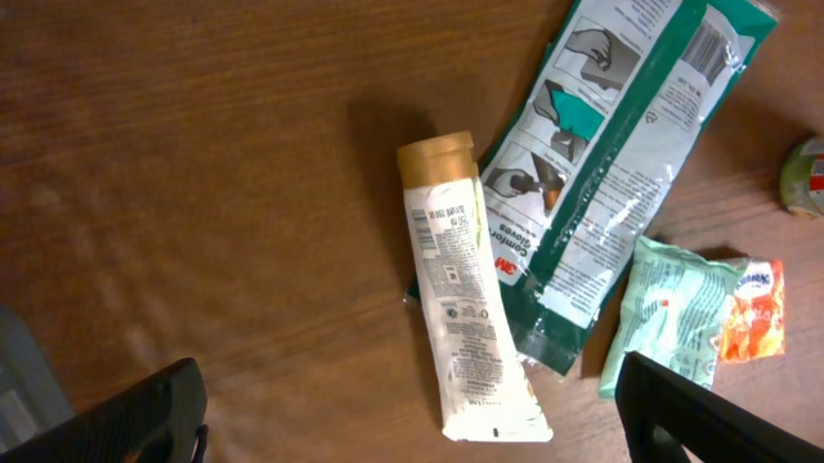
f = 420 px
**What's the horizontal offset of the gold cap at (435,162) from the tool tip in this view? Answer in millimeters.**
My estimate is 13 millimeters to the right.

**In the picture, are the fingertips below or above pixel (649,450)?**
The fingertips appear above pixel (649,450) in the picture.

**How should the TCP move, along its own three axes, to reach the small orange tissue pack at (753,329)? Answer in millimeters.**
It's 259 millimeters to the right, 133 millimeters down and 180 millimeters forward.

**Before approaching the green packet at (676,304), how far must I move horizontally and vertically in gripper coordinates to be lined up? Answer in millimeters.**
Aligning the claw with the green packet at (676,304) in the gripper's frame takes 186 millimeters to the right and 102 millimeters down.

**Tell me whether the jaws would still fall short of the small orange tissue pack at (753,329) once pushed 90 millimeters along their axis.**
yes

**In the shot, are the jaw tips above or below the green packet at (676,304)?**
The jaw tips appear below the green packet at (676,304) in the shot.

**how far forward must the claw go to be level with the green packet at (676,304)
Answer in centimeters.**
The green packet at (676,304) is 17.0 centimeters ahead.

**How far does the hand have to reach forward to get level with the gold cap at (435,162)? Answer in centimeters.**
16.1 centimeters along the approach axis.

